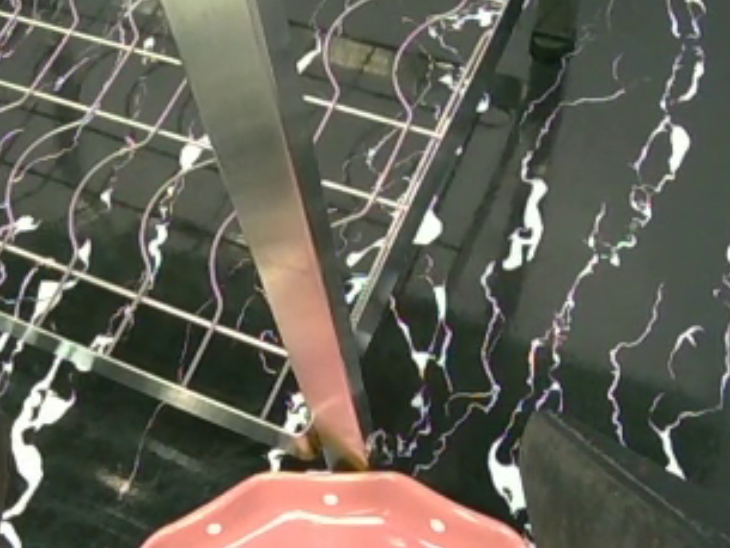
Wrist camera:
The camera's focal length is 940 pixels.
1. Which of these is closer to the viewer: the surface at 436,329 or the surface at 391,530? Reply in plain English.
The nearer to the camera, of the surface at 436,329 and the surface at 391,530, is the surface at 391,530.
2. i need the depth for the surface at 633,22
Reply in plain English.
From the viewpoint of this photo, the surface at 633,22 is 51.3 cm away.
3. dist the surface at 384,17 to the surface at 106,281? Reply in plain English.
The estimated distance from the surface at 106,281 to the surface at 384,17 is 21.2 cm.
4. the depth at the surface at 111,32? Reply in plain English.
The depth of the surface at 111,32 is 54.6 cm.
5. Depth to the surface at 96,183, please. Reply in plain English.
The estimated depth of the surface at 96,183 from the camera is 49.5 cm.
